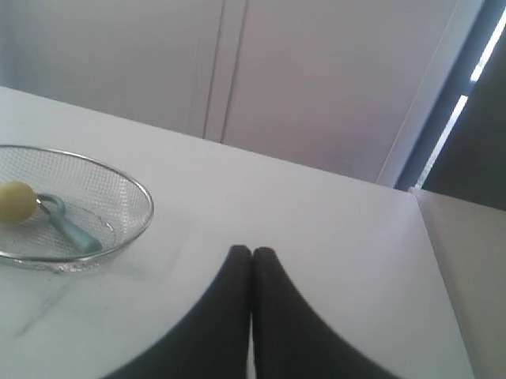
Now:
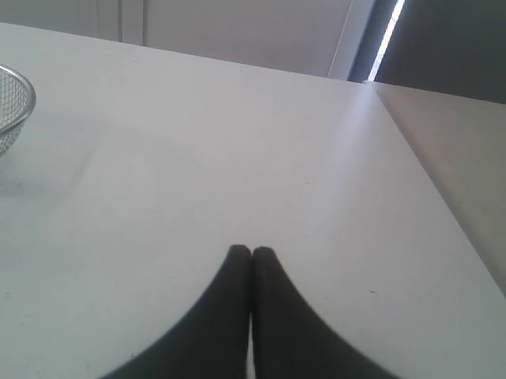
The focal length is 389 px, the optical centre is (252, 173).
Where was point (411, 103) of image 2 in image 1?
[445, 224]
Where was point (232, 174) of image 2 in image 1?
hidden
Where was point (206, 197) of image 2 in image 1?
hidden
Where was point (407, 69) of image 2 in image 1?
[455, 180]
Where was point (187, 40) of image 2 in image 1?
[260, 129]
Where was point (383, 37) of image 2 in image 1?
[435, 148]
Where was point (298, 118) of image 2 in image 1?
[339, 231]
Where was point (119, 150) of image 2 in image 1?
[198, 246]
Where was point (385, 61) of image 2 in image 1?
[435, 169]
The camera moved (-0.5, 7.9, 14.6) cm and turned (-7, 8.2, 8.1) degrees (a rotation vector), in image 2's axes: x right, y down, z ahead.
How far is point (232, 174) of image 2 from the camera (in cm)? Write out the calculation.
Match in image 1: hidden, so can't triangulate
Depth by eye ≈ 42.5 cm
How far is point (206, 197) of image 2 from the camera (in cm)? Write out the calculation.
Match in image 1: hidden, so can't triangulate
Depth by eye ≈ 38.7 cm
